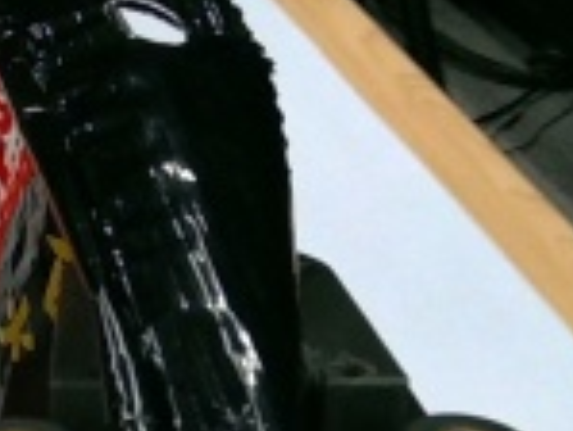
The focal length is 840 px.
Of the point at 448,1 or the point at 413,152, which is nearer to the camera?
the point at 413,152

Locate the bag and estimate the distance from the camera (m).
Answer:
(151, 178), 0.083 m

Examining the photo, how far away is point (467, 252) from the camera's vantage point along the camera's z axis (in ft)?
1.659

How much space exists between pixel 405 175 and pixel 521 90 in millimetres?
1306

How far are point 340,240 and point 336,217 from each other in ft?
0.057

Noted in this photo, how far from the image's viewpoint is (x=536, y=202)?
0.560 meters

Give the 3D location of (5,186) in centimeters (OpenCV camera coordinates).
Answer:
(-5.4, -0.6, 15.5)

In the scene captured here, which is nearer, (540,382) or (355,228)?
(540,382)

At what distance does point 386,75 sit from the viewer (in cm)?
61.7

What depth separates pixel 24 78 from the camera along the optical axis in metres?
0.086

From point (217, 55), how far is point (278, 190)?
18mm

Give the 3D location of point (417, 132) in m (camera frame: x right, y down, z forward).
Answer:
(0.082, -0.054, 0.579)

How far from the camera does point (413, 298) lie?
1.556 ft

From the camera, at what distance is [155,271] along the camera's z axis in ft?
0.257

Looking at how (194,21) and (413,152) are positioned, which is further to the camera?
(413,152)

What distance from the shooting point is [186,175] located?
0.084m

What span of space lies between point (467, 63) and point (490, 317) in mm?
1341

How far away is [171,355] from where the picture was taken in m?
0.075
